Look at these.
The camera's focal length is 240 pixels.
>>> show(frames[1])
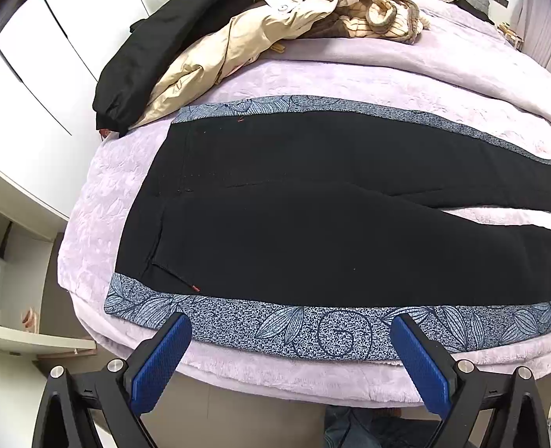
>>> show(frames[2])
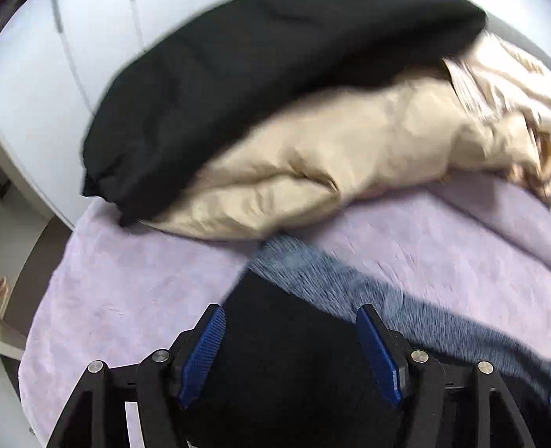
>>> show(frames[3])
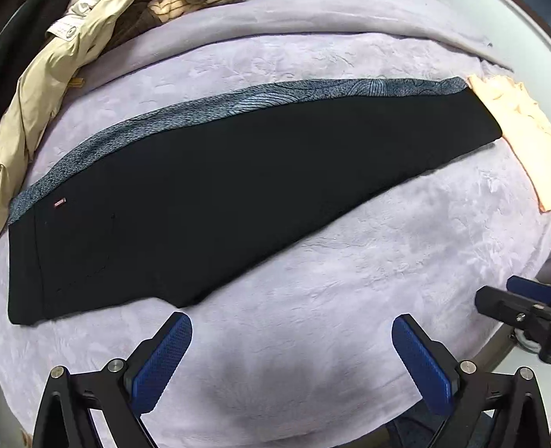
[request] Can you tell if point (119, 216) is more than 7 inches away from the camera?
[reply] yes
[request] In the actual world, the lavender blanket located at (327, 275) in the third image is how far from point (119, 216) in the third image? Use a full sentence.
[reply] The Euclidean distance from the lavender blanket located at (327, 275) in the third image to point (119, 216) in the third image measures 9.9 inches.
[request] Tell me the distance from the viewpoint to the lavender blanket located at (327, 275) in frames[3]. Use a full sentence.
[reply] The lavender blanket located at (327, 275) in frames[3] is at a depth of 9.9 inches.
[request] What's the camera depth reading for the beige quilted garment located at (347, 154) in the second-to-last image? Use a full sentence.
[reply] The distance from the camera to the beige quilted garment located at (347, 154) in the second-to-last image is 8.1 inches.
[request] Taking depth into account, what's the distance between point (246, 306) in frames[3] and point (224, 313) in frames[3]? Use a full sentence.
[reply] The actual distance between point (246, 306) in frames[3] and point (224, 313) in frames[3] is close to 1.0 inches.
